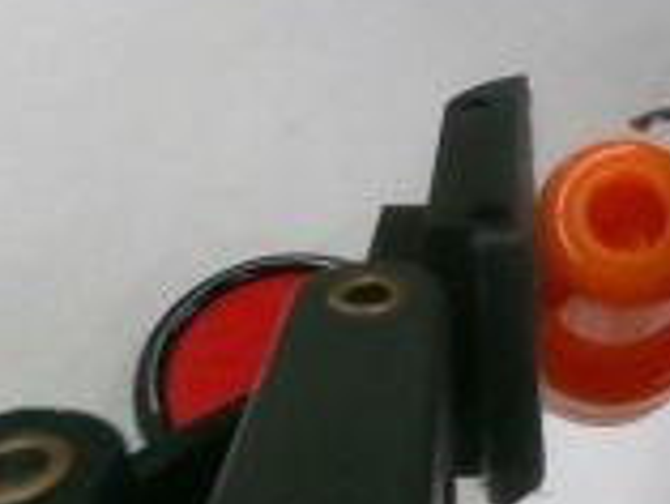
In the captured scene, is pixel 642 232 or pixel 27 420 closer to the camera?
pixel 27 420

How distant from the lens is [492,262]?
0.262ft

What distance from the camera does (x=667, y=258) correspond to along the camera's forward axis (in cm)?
9.5

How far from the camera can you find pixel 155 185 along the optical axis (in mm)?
276

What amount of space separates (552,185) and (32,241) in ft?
0.634

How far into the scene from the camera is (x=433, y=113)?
291 mm

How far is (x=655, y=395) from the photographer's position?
10.2 centimetres

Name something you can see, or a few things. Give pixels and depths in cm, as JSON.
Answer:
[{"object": "small orange stamp", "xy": [625, 232], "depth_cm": 10.1}]

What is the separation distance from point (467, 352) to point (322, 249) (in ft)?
0.581

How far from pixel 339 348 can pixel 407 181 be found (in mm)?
205

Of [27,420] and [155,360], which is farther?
[155,360]

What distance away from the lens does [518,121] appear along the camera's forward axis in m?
0.099

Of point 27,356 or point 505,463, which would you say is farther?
point 27,356

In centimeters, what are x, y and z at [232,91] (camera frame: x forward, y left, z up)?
(29.9, 3.0, 4.9)

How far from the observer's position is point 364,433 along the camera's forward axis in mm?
63

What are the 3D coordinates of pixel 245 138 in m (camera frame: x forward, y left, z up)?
(0.286, 0.025, 0.033)

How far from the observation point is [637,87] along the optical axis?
29.6cm

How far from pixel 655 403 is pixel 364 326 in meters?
0.046
